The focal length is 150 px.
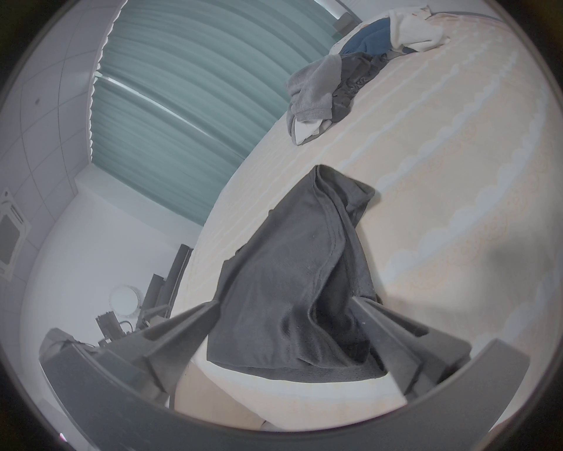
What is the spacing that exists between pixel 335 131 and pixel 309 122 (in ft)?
0.219

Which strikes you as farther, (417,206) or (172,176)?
(172,176)

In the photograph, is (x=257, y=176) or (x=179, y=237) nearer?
(x=257, y=176)

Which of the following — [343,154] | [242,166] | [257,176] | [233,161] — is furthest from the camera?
[233,161]

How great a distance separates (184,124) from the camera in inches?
51.39

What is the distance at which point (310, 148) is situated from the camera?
1.006 feet

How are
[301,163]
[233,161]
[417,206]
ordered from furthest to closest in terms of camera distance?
[233,161] > [301,163] > [417,206]

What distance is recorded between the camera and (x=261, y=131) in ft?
4.684

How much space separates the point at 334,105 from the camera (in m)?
0.248

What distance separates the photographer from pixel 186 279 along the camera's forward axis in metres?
0.826

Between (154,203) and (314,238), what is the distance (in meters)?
3.012

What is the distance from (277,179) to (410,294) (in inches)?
13.53

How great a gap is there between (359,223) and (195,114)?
1868mm

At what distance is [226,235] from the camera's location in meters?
0.501

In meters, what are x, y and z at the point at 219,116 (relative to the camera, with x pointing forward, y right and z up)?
(1.282, -0.624, 1.114)

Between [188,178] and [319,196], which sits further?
[188,178]

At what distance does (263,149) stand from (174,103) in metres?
1.334

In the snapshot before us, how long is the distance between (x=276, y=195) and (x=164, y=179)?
7.760ft

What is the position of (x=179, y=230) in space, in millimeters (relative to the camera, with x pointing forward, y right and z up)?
(2306, -1723, -76)

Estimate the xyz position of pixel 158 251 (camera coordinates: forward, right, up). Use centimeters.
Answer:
(206.3, -200.3, -41.9)

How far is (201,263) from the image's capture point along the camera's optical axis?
2.124 ft

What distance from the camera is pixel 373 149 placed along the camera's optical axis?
16.1 cm

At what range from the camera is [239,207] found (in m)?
0.543
